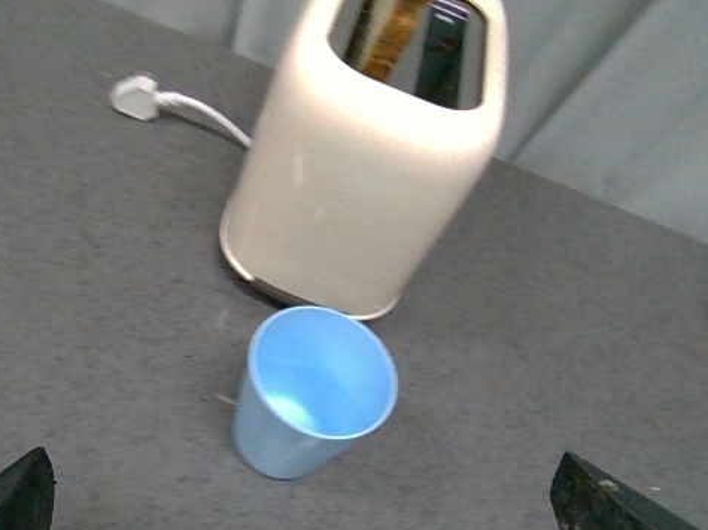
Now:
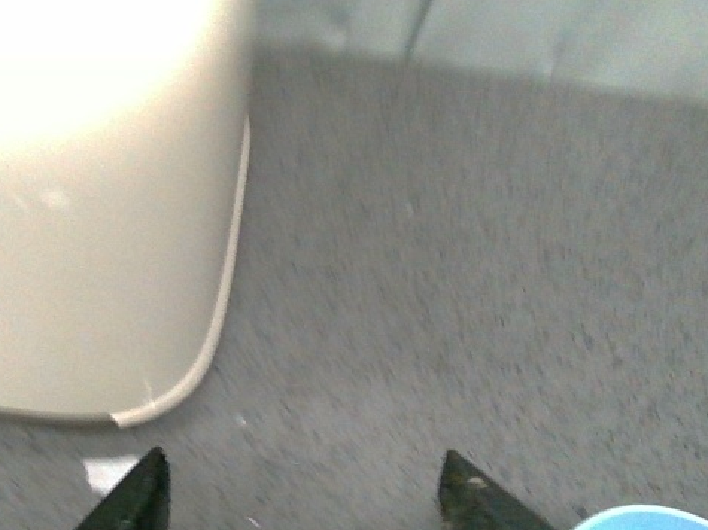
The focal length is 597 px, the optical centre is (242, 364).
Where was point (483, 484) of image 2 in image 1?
on the gripper
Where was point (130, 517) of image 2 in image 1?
on the gripper
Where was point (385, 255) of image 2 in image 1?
[487, 277]
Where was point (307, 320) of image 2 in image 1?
[442, 300]
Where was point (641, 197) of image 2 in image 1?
[645, 284]
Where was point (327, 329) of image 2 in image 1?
[453, 308]
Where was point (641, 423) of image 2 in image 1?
[625, 404]
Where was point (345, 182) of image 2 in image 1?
[466, 228]
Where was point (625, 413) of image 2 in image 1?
[616, 396]
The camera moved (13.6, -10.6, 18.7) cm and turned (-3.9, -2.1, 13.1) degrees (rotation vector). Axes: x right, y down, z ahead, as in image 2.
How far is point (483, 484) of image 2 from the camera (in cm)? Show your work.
In image 1: it moves with the camera, so can't triangulate
Estimated depth ~ 9.0 cm
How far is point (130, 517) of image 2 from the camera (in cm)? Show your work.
In image 1: it moves with the camera, so can't triangulate
Estimated depth ~ 8.2 cm
